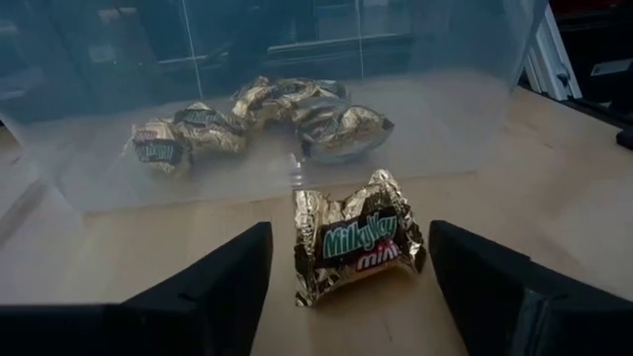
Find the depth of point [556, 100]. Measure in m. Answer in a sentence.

Point [556, 100] appears at a camera distance of 0.225 metres.

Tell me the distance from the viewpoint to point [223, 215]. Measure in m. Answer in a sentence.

Point [223, 215] sits 0.146 metres from the camera.

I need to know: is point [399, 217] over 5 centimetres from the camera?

yes

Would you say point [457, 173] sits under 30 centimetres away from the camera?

yes

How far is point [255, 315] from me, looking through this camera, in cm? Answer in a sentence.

Point [255, 315] is at a depth of 8.8 centimetres.

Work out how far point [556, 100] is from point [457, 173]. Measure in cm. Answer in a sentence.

The direct distance between point [556, 100] and point [457, 173] works out to 13.0 centimetres.

